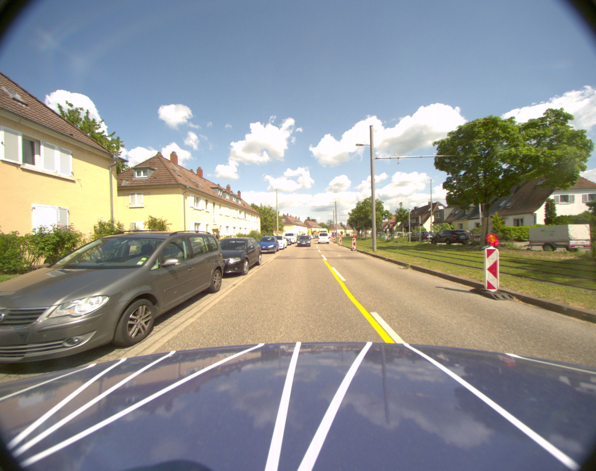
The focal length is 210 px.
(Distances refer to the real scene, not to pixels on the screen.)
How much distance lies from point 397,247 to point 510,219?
21610mm

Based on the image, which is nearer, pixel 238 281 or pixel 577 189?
pixel 238 281

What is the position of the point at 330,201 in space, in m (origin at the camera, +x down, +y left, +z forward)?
(-7.90, -6.80, 45.23)

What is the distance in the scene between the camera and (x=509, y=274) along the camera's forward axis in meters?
7.38

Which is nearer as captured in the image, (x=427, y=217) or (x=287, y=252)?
(x=287, y=252)

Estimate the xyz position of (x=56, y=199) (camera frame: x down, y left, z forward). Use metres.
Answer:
(-1.81, 11.33, 9.78)

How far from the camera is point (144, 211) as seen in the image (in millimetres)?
20106

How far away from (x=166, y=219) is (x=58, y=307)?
20.3 metres

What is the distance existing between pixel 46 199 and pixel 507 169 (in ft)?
103

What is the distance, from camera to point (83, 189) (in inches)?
432

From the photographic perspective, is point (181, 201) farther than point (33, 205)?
Yes

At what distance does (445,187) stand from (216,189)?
27.8 meters

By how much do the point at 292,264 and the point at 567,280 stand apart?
1023 cm

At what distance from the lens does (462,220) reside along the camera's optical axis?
3925 cm

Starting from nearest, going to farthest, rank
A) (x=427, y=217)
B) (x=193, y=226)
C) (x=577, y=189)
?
(x=193, y=226), (x=577, y=189), (x=427, y=217)

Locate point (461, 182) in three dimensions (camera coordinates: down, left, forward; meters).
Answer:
(-5.43, -15.89, 20.46)

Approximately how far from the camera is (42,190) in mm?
9267

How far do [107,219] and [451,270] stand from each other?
1777 cm

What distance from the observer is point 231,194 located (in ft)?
131

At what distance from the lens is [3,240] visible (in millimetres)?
7136

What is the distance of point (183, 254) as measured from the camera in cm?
437

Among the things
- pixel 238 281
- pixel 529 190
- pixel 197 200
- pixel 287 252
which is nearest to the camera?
pixel 238 281

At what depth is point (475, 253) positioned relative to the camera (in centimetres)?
1405
